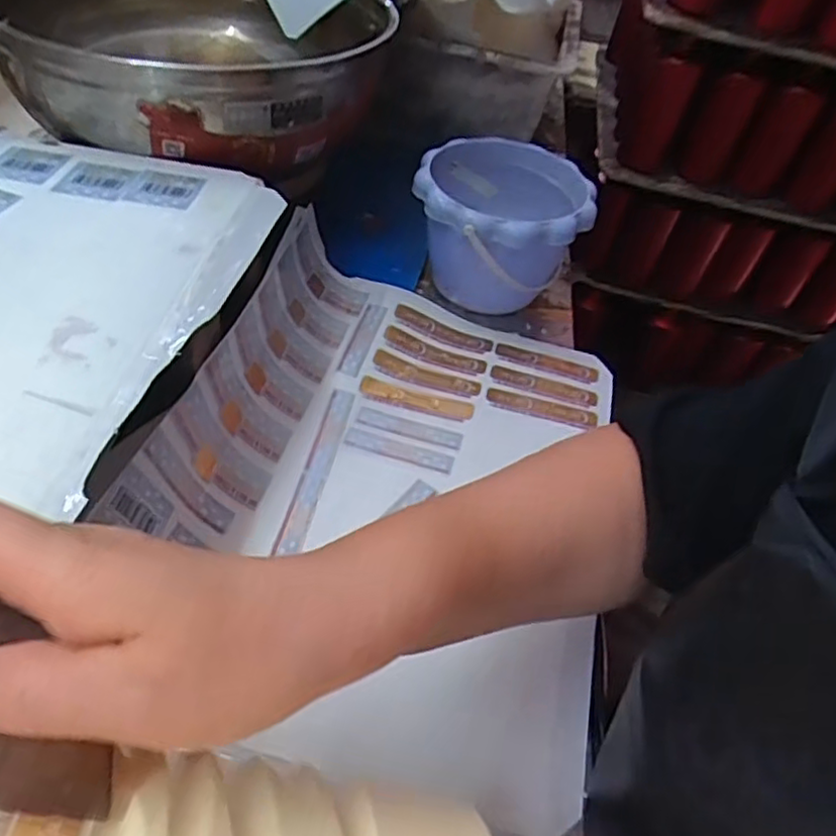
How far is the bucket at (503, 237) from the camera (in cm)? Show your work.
Endpoints: (411, 190), (596, 190)
Actual span ≈ 17.0 cm
Apparent span = 596 − 411 = 185 px
Focal length ≈ 680 px
Depth = focal length × actual span / apparent span = 680 × 17.0 / 185 = 62.5 cm
